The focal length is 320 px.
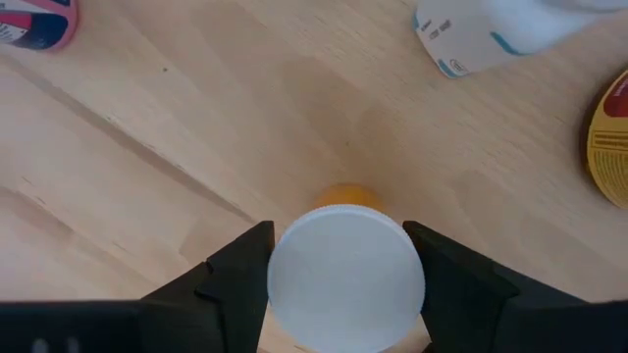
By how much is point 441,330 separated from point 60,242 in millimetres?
399

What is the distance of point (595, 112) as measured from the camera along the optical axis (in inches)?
5.37

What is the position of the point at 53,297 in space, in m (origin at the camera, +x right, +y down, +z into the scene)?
(-0.287, 0.133, 0.352)

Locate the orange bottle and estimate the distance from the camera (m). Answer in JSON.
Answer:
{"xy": [345, 279], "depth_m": 0.087}

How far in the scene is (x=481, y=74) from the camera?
0.454 feet

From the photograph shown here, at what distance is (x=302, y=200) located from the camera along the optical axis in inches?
6.11

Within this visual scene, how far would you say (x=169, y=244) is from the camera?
328 mm

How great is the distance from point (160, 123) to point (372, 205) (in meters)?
0.11

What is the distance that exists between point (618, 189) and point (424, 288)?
10.1 centimetres

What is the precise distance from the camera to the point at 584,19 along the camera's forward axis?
0.08m

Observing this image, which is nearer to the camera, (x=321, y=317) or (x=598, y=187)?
(x=321, y=317)

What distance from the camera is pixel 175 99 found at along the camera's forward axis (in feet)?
0.50

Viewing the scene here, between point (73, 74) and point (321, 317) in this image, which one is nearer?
point (321, 317)

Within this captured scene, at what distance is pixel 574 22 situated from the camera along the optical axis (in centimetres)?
7.8

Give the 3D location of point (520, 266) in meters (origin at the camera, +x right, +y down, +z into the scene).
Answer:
(0.101, 0.042, 0.152)

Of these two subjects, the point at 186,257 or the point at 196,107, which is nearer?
the point at 196,107

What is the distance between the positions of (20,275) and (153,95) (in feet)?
1.15

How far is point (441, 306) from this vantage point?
3.19 inches
